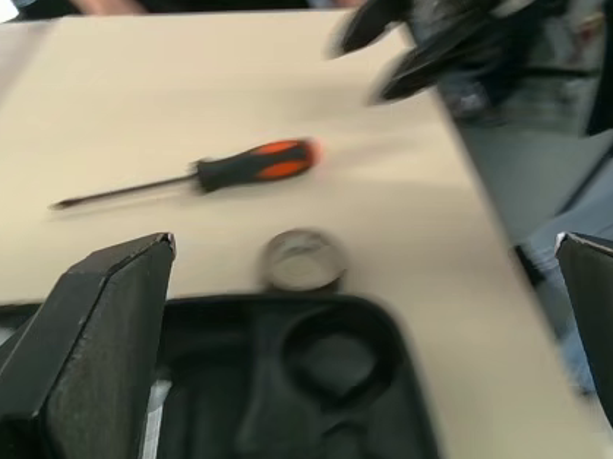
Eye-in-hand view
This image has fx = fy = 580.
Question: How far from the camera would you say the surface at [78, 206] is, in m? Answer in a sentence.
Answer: The distance between the lens and the surface at [78, 206] is 0.396 metres.

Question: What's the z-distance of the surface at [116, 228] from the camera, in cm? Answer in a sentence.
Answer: From where the picture was taken, the surface at [116, 228] is about 37.8 centimetres away.

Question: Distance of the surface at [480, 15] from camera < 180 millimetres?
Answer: No

